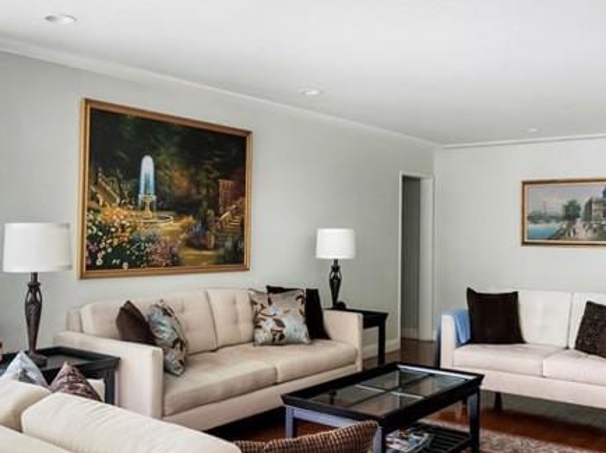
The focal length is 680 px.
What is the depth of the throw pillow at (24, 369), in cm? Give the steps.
Edges: (2, 373), (47, 383)
Actual size ≈ 17.3 cm
Size in pixels = √((47 − 2)² + (383 − 373)²) = 46 px
Distance from the camera = focal length × actual size / size in pixels = 680 × 17.3 / 46 = 255.7 cm
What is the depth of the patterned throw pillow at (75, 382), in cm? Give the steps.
Edges: (49, 384), (101, 395)
Actual size ≈ 17.7 cm
Size in pixels = √((101 − 49)² + (395 − 384)²) = 53 px
Distance from the camera = focal length × actual size / size in pixels = 680 × 17.7 / 53 = 227.1 cm
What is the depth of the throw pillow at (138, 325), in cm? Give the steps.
Edges: (126, 300), (146, 345)
Actual size ≈ 28.9 cm
Size in pixels = √((146 − 126)² + (345 − 300)²) = 49 px
Distance from the camera = focal length × actual size / size in pixels = 680 × 28.9 / 49 = 401.1 cm
